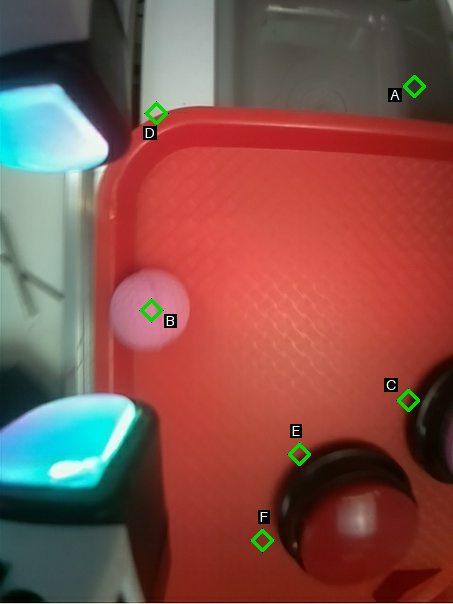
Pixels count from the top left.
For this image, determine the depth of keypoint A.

Depth: 0.198 m.

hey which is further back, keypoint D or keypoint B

Keypoint D, by depth.

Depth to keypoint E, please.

Looks like 0.196 m.

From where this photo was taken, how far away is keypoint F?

About 0.196 m.

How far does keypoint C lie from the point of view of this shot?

Somewhere near 0.197 m.

